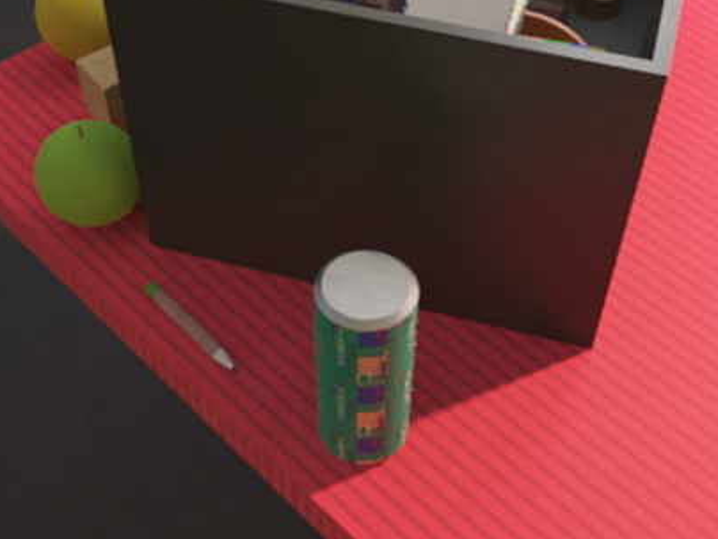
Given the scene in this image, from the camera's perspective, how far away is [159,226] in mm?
747

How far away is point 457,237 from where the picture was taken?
0.67m

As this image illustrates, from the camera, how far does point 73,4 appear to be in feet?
2.74

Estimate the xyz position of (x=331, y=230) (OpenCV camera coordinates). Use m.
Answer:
(-0.017, -0.024, 0.699)

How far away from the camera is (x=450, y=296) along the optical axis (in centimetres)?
71.3

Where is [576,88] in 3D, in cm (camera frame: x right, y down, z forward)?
(10.9, -9.1, 56.5)

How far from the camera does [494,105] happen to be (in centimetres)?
58.9

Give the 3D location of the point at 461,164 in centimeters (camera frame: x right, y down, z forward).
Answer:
(5.7, -5.8, 62.7)

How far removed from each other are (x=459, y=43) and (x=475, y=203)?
11.1 cm

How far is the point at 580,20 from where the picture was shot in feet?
3.04

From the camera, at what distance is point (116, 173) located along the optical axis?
2.410ft

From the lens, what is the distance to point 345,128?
632 millimetres

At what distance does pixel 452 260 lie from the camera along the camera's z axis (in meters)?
0.69
